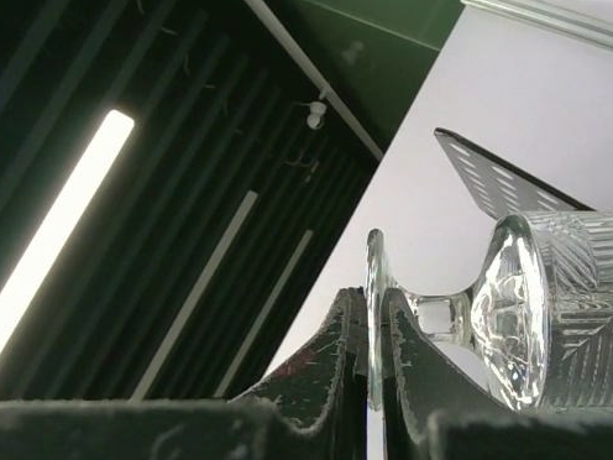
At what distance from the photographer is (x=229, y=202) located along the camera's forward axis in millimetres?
2544

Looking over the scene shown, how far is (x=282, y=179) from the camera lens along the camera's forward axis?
275.3 cm

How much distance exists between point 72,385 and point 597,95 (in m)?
2.20

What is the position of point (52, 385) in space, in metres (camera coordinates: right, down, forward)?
(-0.949, 0.587, 2.195)

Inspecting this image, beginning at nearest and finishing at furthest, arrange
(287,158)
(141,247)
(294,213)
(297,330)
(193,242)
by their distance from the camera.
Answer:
(297,330), (141,247), (193,242), (287,158), (294,213)

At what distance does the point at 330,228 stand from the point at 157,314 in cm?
125.0

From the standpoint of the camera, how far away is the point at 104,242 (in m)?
2.05

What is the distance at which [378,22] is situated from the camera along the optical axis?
1.61 m

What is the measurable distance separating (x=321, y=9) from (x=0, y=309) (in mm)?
1400

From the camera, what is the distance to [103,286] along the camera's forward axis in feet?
7.19

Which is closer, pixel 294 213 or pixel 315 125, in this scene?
pixel 315 125

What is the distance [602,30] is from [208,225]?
1.96 meters

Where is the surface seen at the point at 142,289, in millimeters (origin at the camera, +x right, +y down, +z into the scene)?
(-669, 249, 2360)

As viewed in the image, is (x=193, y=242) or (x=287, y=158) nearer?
(x=193, y=242)

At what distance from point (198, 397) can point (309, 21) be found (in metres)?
2.13

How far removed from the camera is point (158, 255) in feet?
7.46

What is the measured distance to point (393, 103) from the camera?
224.4cm

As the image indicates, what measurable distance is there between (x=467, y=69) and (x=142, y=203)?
1.54 meters

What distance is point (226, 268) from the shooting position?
2.75 meters

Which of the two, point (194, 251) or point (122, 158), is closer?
point (122, 158)

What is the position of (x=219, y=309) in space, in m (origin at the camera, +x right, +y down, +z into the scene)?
(-0.434, 0.408, 2.854)

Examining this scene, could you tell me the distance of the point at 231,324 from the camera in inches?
118.76

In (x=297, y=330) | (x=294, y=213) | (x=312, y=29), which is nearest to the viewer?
(x=297, y=330)
